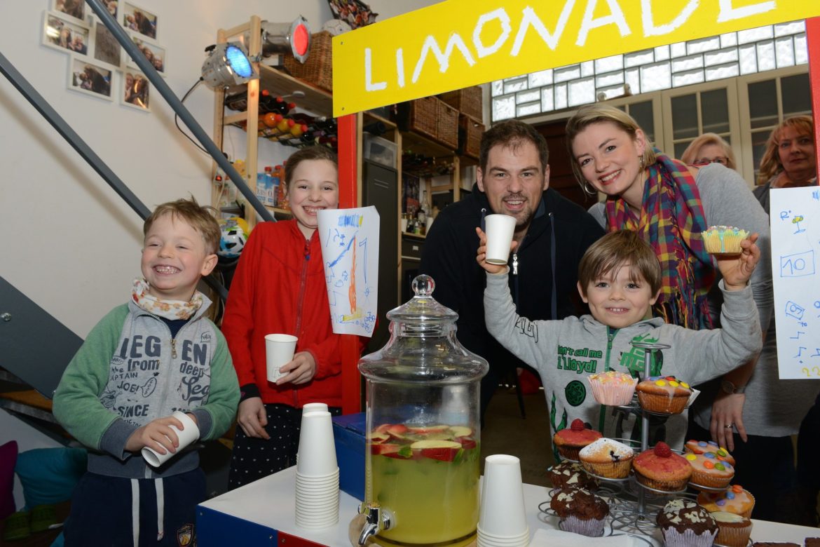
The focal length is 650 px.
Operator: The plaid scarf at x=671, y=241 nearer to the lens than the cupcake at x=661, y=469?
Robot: nope
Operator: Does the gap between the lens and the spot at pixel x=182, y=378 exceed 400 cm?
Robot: nope
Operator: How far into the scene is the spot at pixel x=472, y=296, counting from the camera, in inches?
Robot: 75.6 in
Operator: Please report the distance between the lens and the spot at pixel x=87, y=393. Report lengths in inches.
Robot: 52.2 in
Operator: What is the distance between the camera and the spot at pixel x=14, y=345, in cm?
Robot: 173.1 cm
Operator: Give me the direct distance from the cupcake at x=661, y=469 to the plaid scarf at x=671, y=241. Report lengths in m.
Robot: 0.811 m
